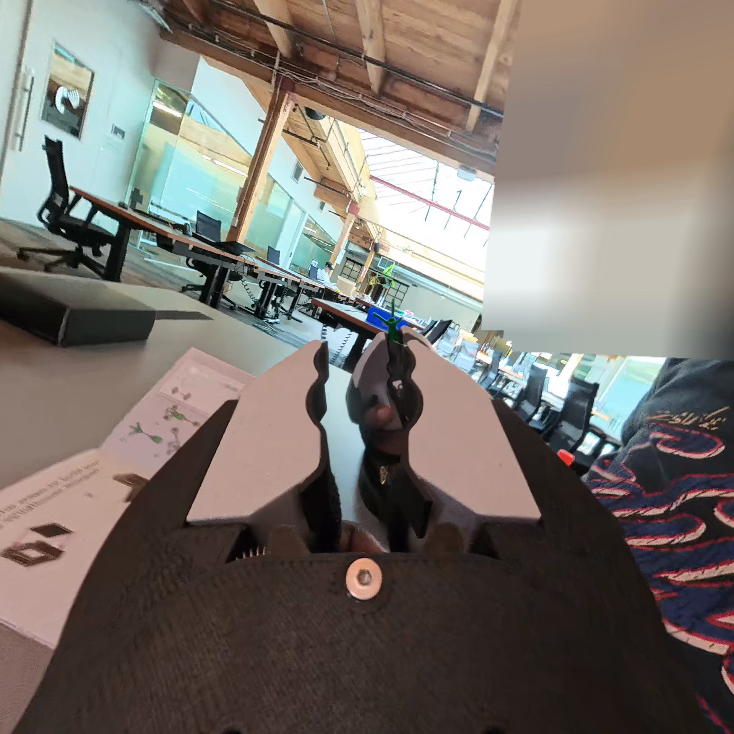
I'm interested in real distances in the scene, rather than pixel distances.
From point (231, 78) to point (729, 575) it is 6758 millimeters.
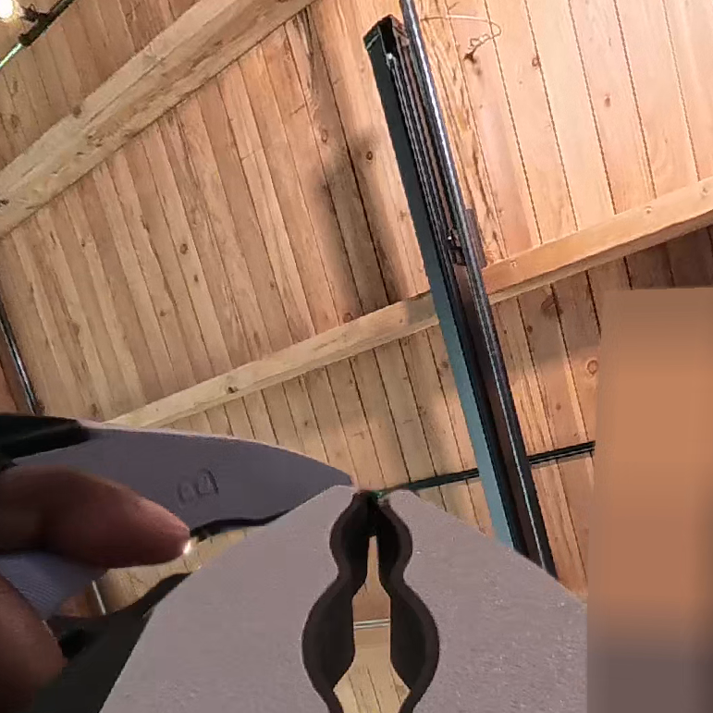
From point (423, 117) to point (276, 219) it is 1026 millimeters.
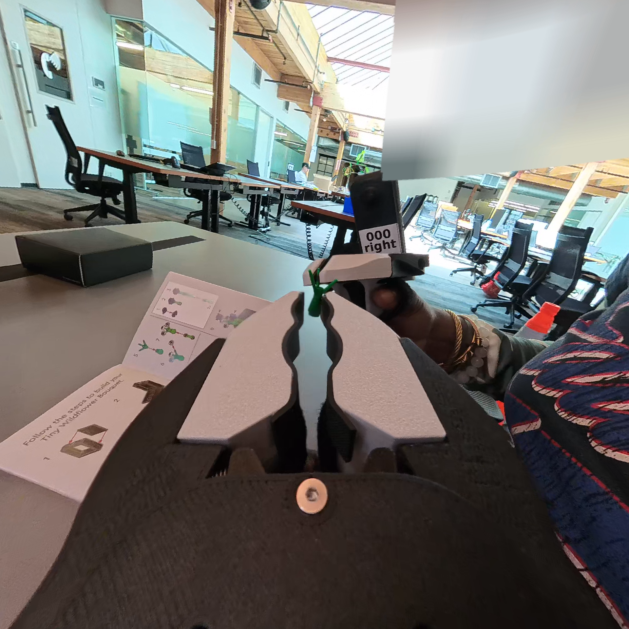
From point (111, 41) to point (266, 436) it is 6463 millimeters.
